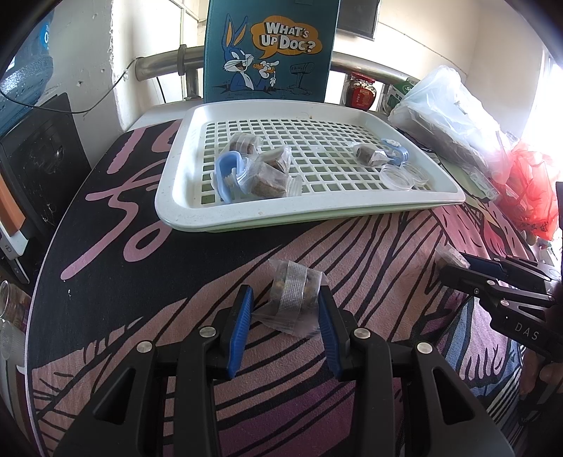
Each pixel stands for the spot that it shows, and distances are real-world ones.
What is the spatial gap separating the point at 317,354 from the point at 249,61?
1.535 ft

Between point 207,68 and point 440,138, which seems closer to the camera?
point 207,68

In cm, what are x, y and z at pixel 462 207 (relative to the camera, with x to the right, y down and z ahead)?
(26.0, -4.2, 23.2)

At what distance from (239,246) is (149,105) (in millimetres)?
542

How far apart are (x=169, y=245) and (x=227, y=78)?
14.50 inches

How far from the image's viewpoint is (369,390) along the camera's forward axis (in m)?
0.048

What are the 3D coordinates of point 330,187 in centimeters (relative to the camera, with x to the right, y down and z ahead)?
(4.4, -4.5, 19.1)

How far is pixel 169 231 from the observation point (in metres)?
0.154

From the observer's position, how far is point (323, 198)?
13.8 centimetres

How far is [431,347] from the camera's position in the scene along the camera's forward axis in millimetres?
61

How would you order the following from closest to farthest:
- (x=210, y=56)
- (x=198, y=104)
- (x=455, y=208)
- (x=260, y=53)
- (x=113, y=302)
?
(x=113, y=302) → (x=455, y=208) → (x=210, y=56) → (x=260, y=53) → (x=198, y=104)

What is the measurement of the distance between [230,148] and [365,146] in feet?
0.494

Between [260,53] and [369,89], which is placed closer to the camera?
[260,53]

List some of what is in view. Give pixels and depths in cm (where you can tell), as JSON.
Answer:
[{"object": "white slotted tray", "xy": [169, 197], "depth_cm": 12.7}, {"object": "clear-wrapped brown snack cube", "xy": [291, 294]}]

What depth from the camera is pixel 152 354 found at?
0.194ft

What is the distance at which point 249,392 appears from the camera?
9.1 centimetres

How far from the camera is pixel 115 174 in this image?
0.641ft

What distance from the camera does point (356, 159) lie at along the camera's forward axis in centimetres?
24.0
